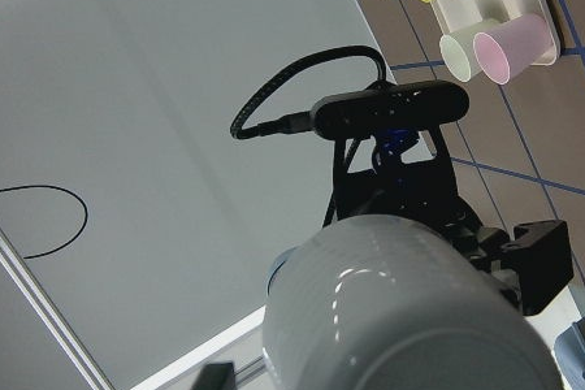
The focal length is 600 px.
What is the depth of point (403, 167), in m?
0.321
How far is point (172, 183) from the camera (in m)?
1.661
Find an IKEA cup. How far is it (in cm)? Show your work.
Location: (506, 47)
Edges: (478, 63), (550, 33)
Apparent size = sqrt((550 - 478)^2 + (63 - 33)^2) = 78 px
Physical size ≈ 10.4 cm
Depth = focal length * physical size / apparent size = 600 * 10.4 / 78 = 80.0 cm
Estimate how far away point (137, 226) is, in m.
1.650
